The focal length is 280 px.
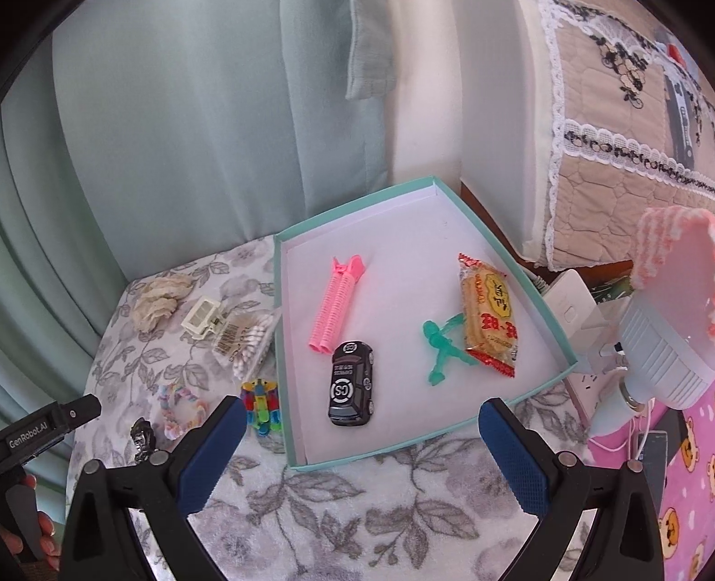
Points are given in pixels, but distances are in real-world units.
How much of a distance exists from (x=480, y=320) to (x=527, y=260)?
12.3cm

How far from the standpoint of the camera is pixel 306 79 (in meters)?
0.250

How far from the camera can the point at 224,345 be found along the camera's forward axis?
0.258 meters

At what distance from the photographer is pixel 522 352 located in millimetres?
201

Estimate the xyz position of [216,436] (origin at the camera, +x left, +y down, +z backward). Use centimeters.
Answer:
(4.6, 4.6, -7.4)

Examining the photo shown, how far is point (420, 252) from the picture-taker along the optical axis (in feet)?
0.997

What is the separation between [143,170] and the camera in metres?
0.295

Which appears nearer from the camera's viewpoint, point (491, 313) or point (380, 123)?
point (491, 313)

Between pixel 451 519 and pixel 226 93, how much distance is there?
0.477 meters

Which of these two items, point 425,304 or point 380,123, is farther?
point 380,123

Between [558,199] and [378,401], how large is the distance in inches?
10.20

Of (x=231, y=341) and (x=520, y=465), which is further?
(x=231, y=341)

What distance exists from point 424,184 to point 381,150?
3.08 inches

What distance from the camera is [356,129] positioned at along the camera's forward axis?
1.061 ft

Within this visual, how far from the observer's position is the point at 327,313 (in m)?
0.261

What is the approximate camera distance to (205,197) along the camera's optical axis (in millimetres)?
360

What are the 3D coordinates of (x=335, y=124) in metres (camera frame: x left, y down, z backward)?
(0.028, -0.211, -0.309)
